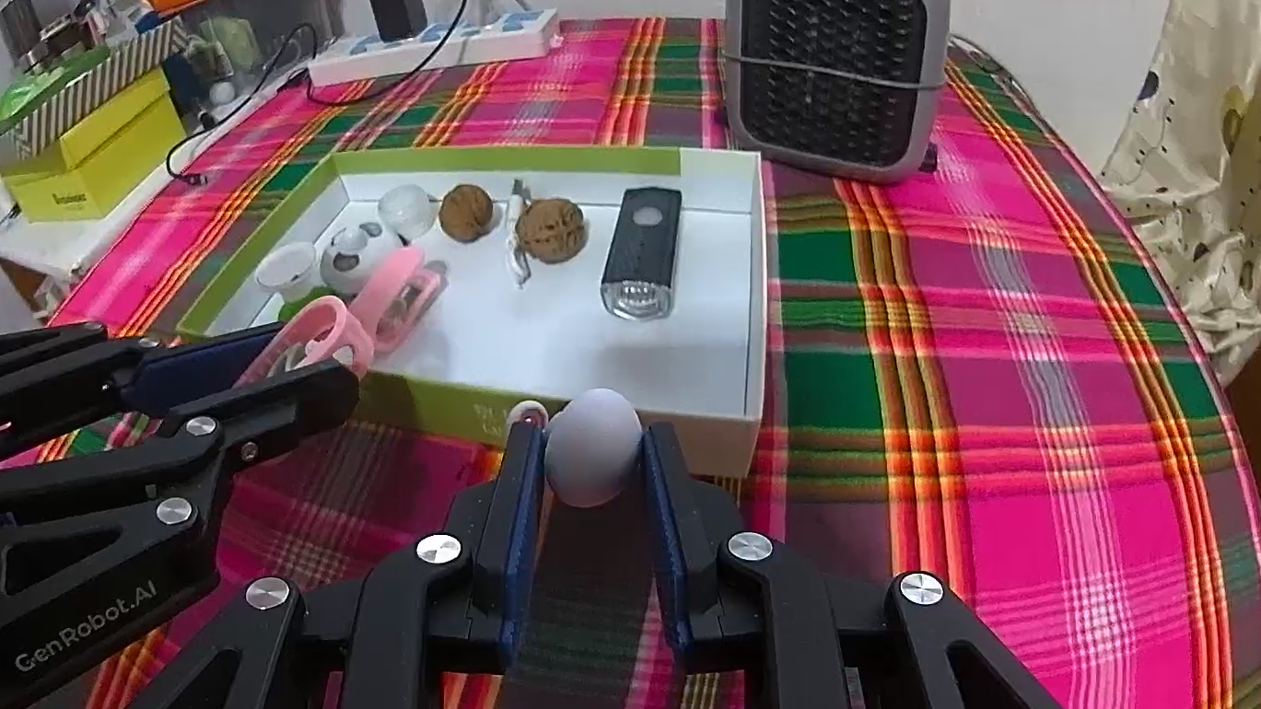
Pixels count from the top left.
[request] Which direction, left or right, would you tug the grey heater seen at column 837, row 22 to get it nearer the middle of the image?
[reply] Left.
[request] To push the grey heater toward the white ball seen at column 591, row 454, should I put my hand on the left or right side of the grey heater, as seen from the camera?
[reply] Right.
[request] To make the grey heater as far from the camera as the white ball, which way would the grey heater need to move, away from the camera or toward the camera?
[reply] Toward the camera.
